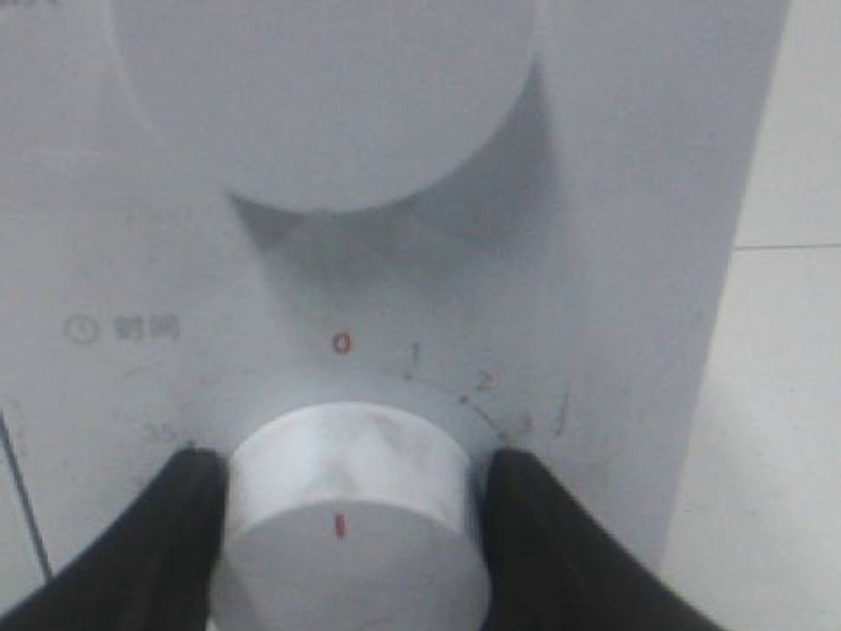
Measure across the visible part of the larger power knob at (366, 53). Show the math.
Physical size ≈ 3.5 cm
Edge pixels: (121, 53), (529, 53)
Apparent size = 529 − 121 = 408 px
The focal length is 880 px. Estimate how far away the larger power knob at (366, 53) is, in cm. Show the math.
Depth = focal length × physical size ÷ apparent size = 880 × 3.5 ÷ 408 = 7.5 cm
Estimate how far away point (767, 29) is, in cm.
9.1
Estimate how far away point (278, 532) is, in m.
0.106
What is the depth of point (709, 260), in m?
0.105
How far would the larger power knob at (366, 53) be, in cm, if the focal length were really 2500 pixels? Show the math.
Depth = focal length × physical size ÷ apparent size = 2500 × 3.5 ÷ 408 = 21.4 cm
